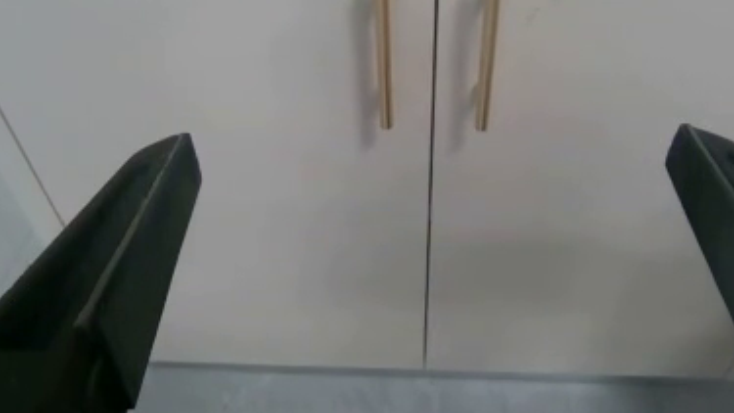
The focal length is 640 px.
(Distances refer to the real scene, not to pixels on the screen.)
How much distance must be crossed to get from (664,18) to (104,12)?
0.434 metres

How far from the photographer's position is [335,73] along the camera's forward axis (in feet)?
1.735

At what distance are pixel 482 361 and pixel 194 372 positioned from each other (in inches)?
18.39

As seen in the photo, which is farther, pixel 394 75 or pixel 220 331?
pixel 220 331

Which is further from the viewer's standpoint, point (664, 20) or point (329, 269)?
point (329, 269)

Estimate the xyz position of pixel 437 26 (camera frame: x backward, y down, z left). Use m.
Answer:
(-0.492, -0.142, -0.055)

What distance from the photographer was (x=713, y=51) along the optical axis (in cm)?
48.6

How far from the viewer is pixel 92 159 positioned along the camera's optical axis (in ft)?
2.047

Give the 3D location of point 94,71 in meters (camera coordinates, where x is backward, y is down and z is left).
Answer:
(-0.545, -0.116, 0.232)

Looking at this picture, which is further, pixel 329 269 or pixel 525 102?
pixel 329 269

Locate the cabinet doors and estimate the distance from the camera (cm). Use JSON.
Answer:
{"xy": [431, 114], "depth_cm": 55.7}

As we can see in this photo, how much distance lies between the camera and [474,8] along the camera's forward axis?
474mm

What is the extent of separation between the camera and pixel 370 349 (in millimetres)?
865

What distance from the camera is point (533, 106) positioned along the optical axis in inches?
21.29

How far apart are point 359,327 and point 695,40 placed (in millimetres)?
521

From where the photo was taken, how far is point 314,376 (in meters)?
1.023

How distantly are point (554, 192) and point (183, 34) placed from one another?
0.370 meters

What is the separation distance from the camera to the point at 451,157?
1.942ft
